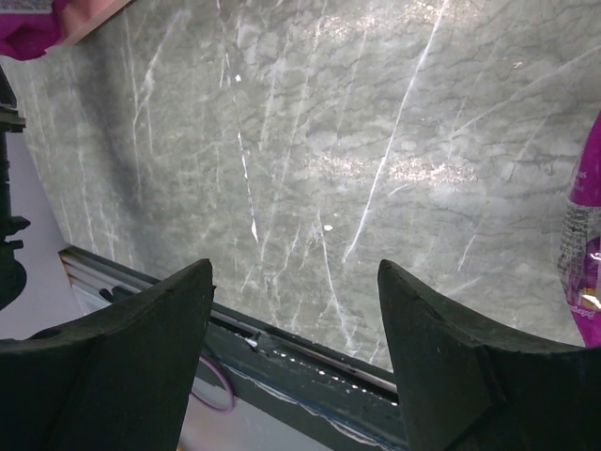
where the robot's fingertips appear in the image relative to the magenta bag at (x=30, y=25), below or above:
below
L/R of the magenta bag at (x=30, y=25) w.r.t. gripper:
left
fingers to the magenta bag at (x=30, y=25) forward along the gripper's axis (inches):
11.2
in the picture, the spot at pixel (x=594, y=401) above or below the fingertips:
below
